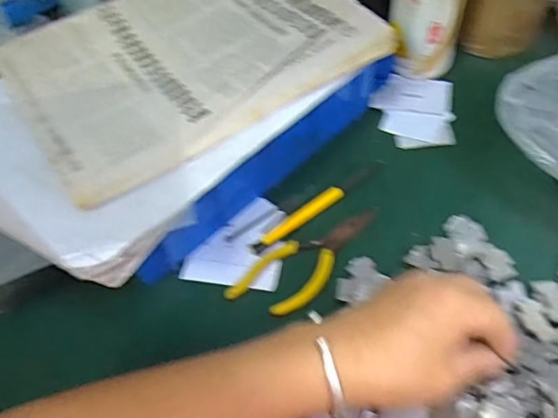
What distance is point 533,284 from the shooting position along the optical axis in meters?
0.387

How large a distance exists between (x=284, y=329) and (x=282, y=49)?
0.744 feet

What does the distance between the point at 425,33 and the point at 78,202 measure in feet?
1.113

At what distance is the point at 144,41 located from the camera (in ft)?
1.429

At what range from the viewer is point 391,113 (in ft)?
1.629

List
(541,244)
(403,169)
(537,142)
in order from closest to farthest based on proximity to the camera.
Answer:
(537,142), (541,244), (403,169)

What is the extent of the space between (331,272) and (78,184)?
0.638ft

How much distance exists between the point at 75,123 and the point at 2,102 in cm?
6.2

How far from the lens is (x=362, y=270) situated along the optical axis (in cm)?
40.2

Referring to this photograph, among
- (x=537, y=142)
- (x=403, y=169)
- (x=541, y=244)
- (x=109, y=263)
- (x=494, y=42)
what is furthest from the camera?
(x=494, y=42)

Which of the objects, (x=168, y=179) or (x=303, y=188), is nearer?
(x=168, y=179)

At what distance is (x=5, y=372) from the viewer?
0.406m

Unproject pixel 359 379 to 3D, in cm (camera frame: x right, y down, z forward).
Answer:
(4.1, 8.8, 26.0)

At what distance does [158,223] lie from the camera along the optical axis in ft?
1.109

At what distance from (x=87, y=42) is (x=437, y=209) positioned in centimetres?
32.5

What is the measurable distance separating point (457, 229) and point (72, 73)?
333mm

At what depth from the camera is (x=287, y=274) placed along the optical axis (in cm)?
41.1

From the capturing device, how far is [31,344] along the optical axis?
1.351 ft

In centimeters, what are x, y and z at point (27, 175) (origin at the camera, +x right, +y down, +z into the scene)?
(-17.1, -2.3, 36.3)

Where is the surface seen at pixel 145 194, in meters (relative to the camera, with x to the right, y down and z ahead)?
(-0.089, -0.009, 0.351)

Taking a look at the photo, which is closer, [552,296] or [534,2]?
[552,296]

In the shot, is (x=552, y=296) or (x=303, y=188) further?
(x=303, y=188)

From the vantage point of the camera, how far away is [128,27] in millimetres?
444
